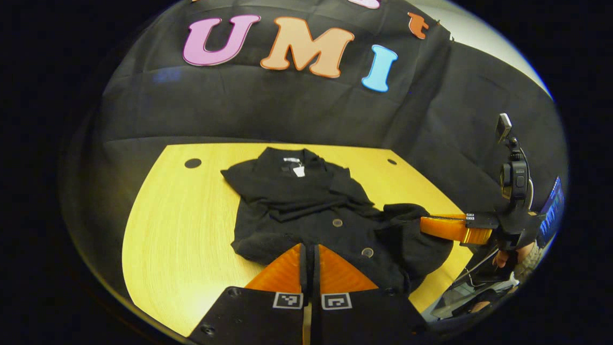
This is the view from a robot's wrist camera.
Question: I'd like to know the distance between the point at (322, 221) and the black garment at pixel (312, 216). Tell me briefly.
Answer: Around 2.1 centimeters.

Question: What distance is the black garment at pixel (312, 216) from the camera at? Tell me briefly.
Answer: 32.7 centimeters.

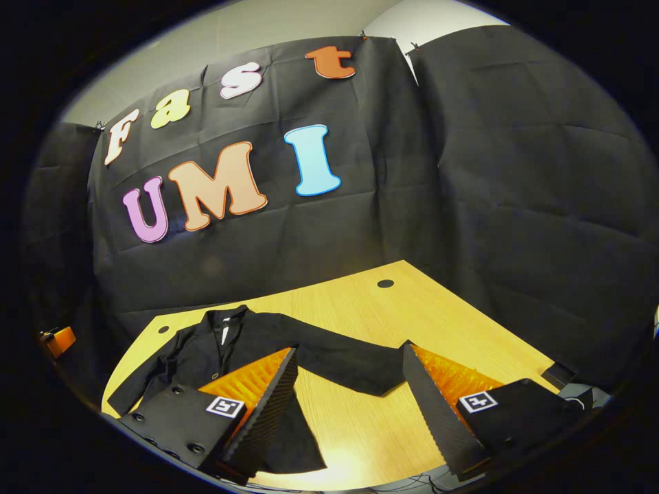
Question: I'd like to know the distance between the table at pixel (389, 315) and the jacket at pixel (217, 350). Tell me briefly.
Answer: Around 44.6 centimeters.

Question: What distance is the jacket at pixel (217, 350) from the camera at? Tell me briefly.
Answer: 45.2 centimeters.

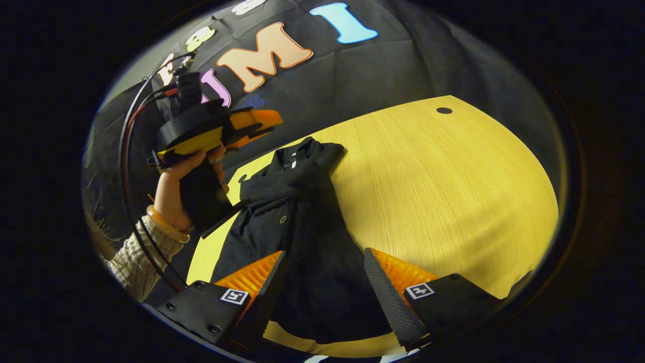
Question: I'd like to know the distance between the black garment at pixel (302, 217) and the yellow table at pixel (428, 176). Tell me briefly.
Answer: Around 25.2 centimeters.

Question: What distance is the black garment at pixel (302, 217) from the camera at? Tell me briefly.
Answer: 32.2 centimeters.

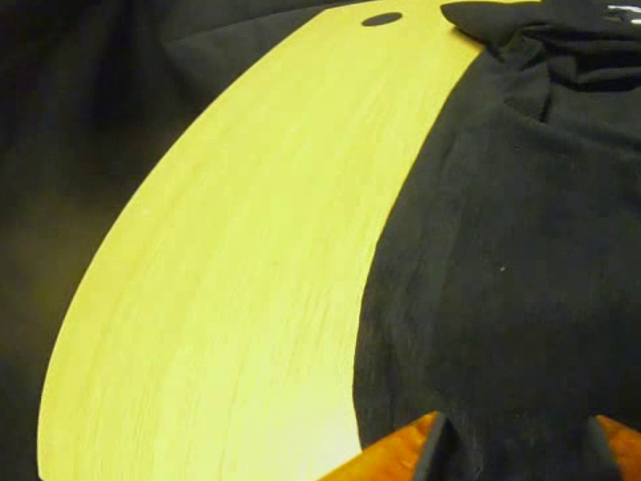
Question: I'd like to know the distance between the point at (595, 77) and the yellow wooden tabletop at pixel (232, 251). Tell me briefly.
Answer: Around 24.8 centimeters.

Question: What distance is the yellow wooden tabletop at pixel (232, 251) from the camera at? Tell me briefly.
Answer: 23.3 centimeters.

